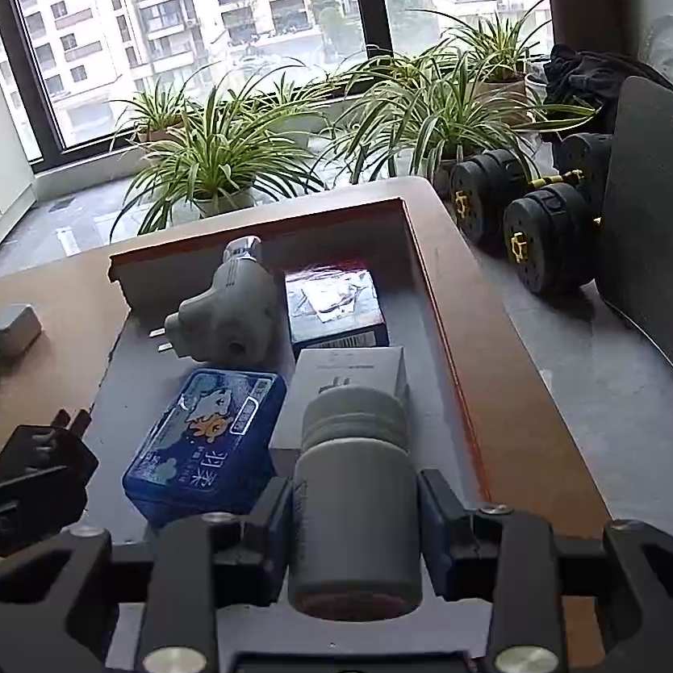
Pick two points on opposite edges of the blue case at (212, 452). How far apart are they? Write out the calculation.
Actual span ≈ 9.3 cm
Edge pixels: (162, 527), (267, 372)
Span in the image = √((267 − 162)² + (527 − 372)²) = 187 px
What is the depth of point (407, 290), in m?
0.392
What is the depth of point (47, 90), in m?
1.765
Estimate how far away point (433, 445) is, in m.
0.290
